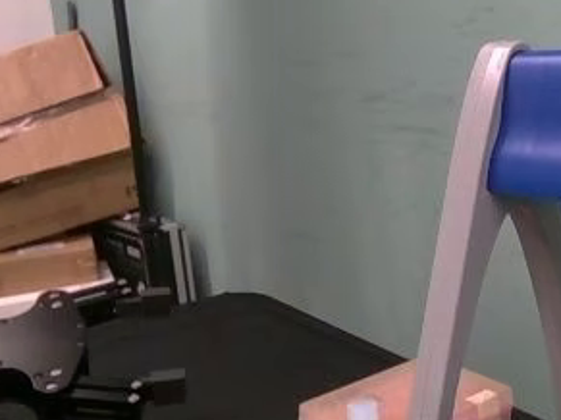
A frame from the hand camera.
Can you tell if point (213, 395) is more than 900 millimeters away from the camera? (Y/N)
N
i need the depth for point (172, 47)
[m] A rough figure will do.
1.70 meters
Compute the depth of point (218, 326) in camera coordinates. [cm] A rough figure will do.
80 centimeters
